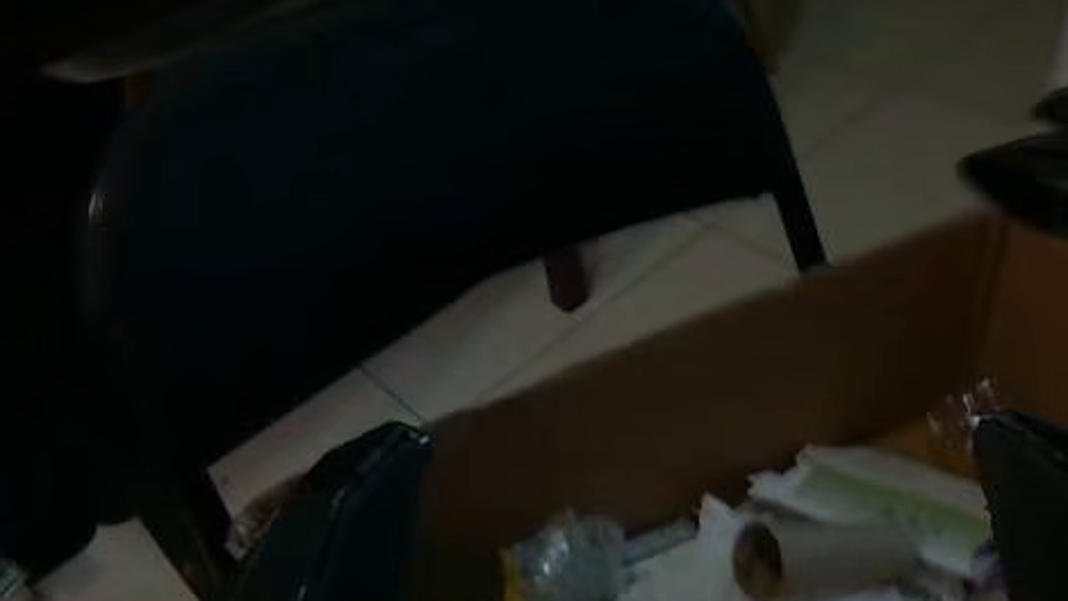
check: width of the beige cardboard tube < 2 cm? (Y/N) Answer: N
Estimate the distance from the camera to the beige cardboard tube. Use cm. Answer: about 46.4 cm
